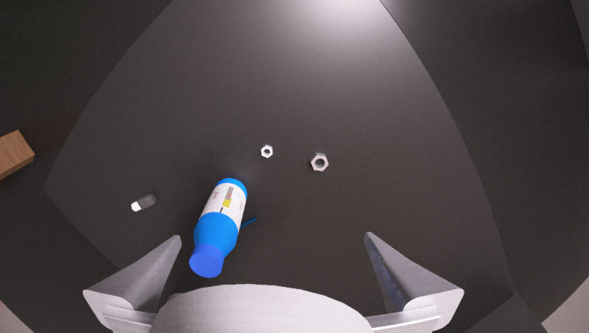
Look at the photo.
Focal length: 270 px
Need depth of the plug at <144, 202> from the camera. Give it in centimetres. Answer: 34.1 cm.
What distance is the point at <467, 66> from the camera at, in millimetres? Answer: 1102 mm.
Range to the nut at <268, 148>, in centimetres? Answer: 32.6 cm.
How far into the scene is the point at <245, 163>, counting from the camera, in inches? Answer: 13.4 in.
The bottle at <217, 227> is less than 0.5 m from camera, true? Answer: Yes.
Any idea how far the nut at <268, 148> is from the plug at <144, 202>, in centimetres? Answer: 19.3 cm.
